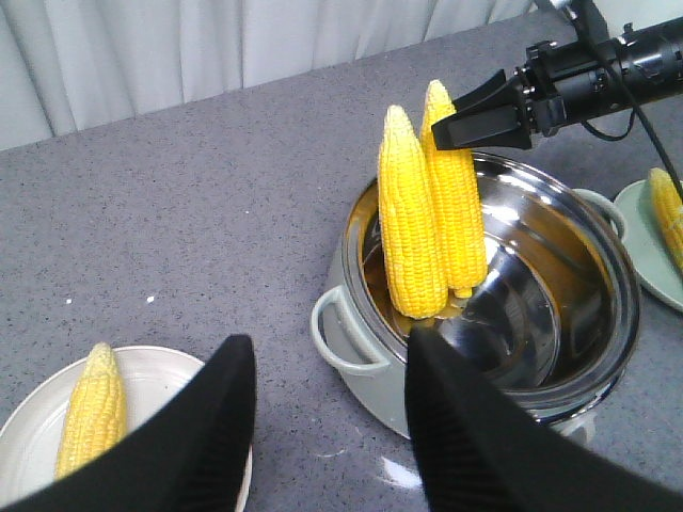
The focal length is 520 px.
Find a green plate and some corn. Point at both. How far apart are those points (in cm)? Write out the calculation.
Green plate: pixel (644, 242), depth ≈ 60.5 cm
Corn: pixel (96, 415), depth ≈ 38.7 cm
Gap in the image plane ≈ 54.3 cm
Depth gap = 60.5 - 38.7 = 21.8 cm
Distance = sqrt(gap in the image plane^2 + depth gap^2) = sqrt(54.3^2 + 21.8^2) = 58.5 cm
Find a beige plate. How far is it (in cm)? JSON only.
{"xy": [155, 372], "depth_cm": 45.4}
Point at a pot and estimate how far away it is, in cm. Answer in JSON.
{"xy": [549, 325], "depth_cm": 45.7}
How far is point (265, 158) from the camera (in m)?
0.627
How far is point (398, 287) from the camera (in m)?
0.441
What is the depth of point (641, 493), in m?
0.061
